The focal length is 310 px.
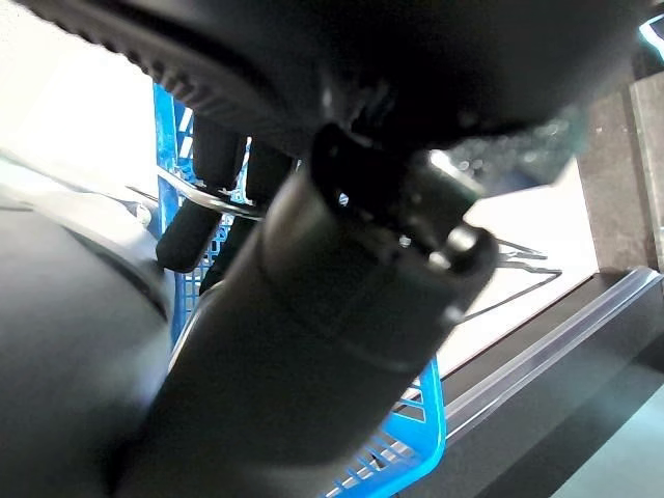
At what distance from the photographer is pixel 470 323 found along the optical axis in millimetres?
733

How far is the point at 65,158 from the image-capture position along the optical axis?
456 mm

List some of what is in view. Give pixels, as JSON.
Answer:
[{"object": "blue basket", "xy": [425, 416]}, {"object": "thin wire handle", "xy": [232, 206]}]

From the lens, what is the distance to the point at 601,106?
72.0 cm

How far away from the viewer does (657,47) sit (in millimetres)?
673
